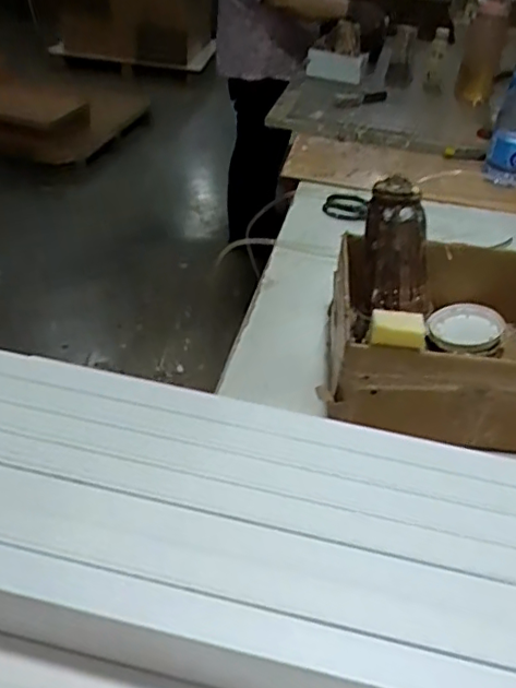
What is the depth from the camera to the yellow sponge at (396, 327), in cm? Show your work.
Opposite edges: (369, 326), (426, 332)
Real span across the view ≈ 5.9 cm
Apparent span = √((426 − 369)² + (332 − 326)²) = 57 px
Focal length ≈ 640 px
Depth = focal length × real span ÷ apparent span = 640 × 5.9 ÷ 57 = 66.2 cm
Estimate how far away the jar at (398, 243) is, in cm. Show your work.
Opposite edges: (395, 174), (395, 311)
Real span across the view ≈ 15.3 cm
Apparent span = 311 − 174 = 137 px
Depth = focal length × real span ÷ apparent span = 640 × 15.3 ÷ 137 = 71.5 cm
